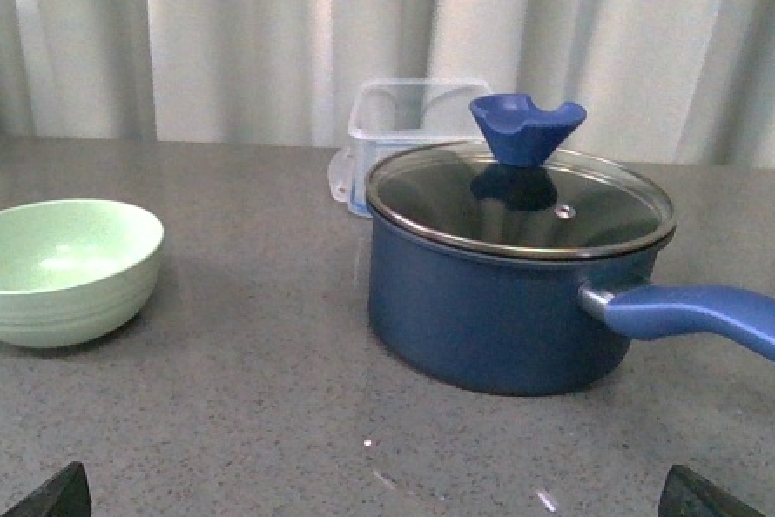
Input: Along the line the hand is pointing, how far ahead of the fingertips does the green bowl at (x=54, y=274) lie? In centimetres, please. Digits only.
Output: 35.2
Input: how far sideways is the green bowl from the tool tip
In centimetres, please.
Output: 18.1 to the left
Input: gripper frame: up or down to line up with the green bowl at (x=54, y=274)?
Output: down
